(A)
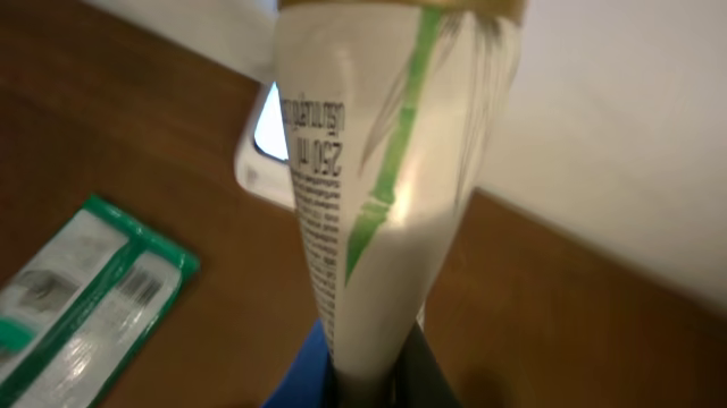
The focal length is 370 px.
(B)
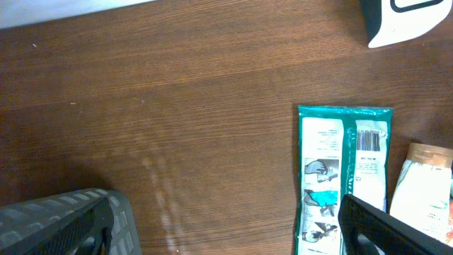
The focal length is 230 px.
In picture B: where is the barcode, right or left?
Right.

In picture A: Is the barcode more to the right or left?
Left.

